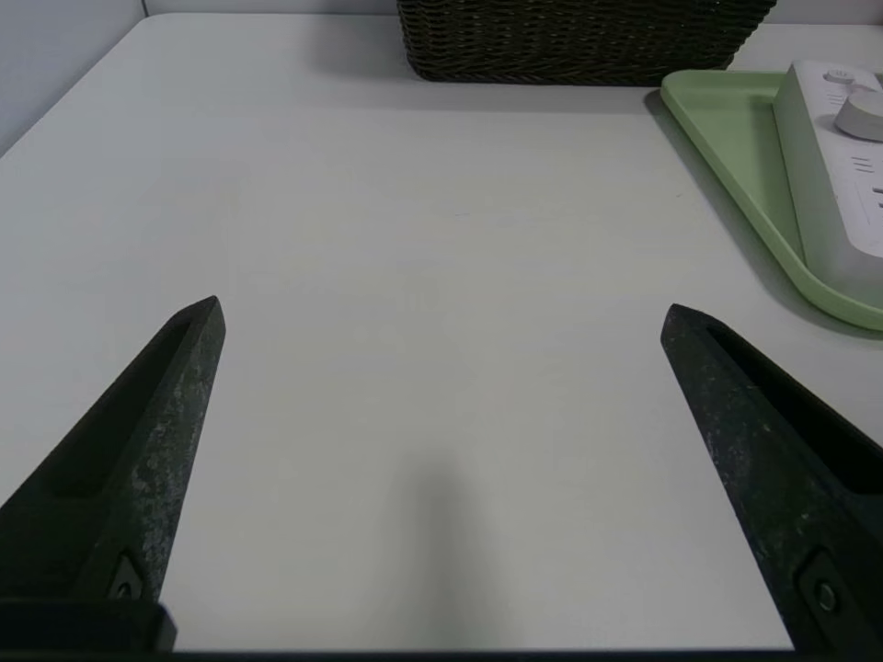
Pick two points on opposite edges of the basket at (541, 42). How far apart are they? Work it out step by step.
Real span ≈ 23.5 cm
Edges: (405, 42), (742, 42)
Apparent span = 742 - 405 = 337 px
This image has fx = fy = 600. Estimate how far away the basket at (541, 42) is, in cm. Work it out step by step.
Distance = focal length * real span / apparent span = 600 * 23.5 / 337 = 41.8 cm
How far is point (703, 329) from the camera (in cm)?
11.0
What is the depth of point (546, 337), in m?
0.249
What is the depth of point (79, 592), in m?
0.063
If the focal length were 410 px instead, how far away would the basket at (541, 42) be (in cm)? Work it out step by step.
Distance = focal length * real span / apparent span = 410 * 23.5 / 337 = 28.6 cm
